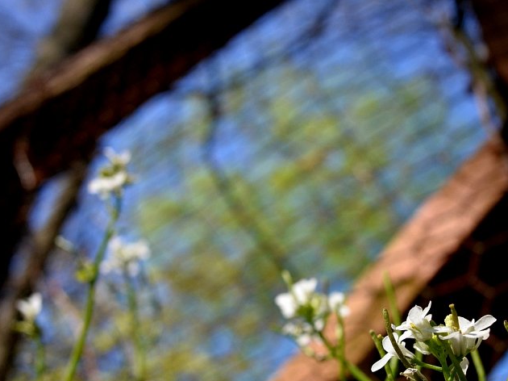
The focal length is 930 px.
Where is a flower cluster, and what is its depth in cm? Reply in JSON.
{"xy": [426, 330], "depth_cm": 21.6}
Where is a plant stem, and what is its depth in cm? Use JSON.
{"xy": [85, 327], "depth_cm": 35.7}
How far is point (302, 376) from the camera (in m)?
0.410
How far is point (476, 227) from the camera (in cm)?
39.8
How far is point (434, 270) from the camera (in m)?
0.396
